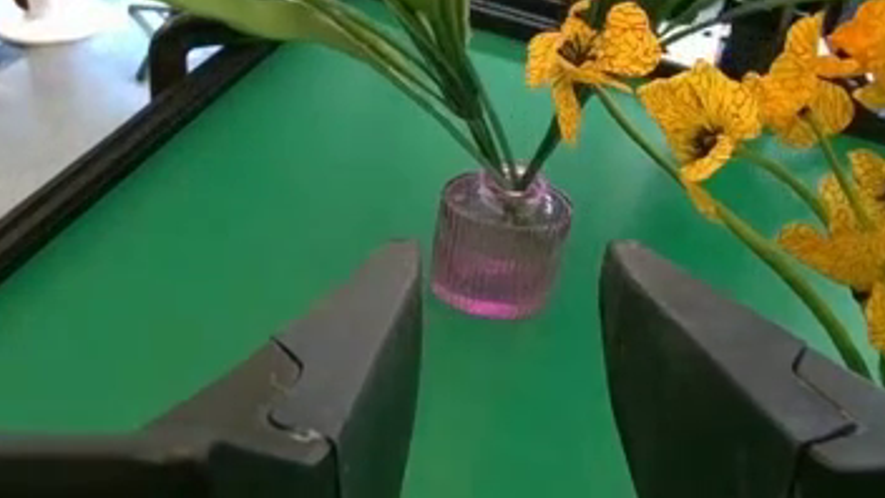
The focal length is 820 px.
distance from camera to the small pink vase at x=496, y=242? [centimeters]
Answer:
40.9 centimeters.
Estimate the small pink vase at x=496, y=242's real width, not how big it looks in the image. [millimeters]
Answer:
65 millimeters.
